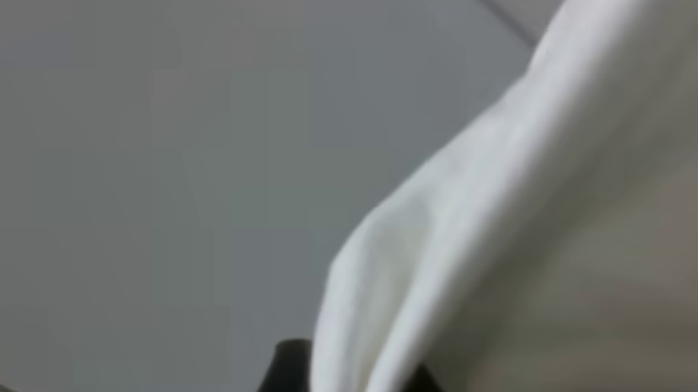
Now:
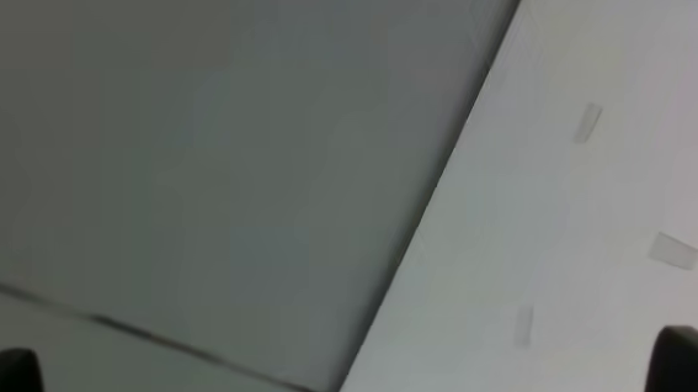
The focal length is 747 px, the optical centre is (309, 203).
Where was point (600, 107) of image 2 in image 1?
out of view
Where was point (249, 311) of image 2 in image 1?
out of view
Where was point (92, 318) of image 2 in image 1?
out of view
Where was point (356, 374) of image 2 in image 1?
out of view
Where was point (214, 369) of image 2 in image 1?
out of view
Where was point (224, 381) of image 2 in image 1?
out of view
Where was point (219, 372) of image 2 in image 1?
out of view
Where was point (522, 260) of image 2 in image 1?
out of view
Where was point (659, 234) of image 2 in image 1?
out of view
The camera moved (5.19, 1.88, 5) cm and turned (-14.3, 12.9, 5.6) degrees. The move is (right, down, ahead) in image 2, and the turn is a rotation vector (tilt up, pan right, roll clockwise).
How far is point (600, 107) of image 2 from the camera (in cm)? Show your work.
Same point in image 1: out of view, so can't triangulate
Depth ≈ 52.8 cm
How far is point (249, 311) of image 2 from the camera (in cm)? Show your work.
Same point in image 1: out of view, so can't triangulate
Depth ≈ 58.5 cm
